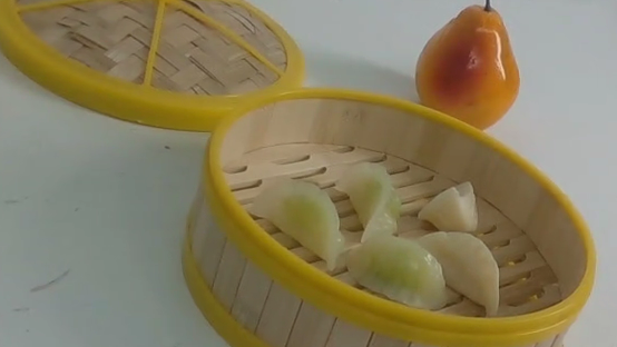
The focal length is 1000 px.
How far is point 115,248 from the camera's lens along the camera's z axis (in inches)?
21.34

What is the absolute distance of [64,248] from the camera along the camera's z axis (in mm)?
530

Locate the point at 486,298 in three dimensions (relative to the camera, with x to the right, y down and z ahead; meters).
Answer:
(0.095, 0.067, 0.535)

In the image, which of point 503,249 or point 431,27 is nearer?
point 503,249

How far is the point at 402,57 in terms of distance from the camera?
874mm

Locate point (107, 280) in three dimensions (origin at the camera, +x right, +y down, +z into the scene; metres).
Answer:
(-0.104, 0.056, 0.518)

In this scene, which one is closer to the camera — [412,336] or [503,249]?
[412,336]

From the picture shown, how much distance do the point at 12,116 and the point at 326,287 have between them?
268 millimetres

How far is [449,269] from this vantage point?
54.5 centimetres

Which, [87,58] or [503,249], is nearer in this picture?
[503,249]

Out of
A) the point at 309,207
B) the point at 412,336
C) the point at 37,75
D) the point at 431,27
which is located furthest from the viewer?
the point at 431,27

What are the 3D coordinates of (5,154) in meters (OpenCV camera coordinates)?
(-0.176, -0.011, 0.588)

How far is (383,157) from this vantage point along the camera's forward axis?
646 millimetres

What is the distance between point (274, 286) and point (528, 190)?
0.21 m

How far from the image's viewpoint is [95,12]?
0.71 m

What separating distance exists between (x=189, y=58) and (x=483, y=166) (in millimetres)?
215

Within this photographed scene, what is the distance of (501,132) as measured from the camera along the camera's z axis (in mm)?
806

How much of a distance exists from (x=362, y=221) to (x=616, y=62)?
54.1cm

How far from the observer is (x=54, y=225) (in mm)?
544

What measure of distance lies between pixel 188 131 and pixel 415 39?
317 millimetres

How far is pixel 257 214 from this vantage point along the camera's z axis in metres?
0.55

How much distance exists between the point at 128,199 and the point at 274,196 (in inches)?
3.51

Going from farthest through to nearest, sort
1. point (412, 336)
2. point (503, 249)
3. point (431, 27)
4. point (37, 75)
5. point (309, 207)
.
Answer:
point (431, 27) → point (37, 75) → point (503, 249) → point (309, 207) → point (412, 336)
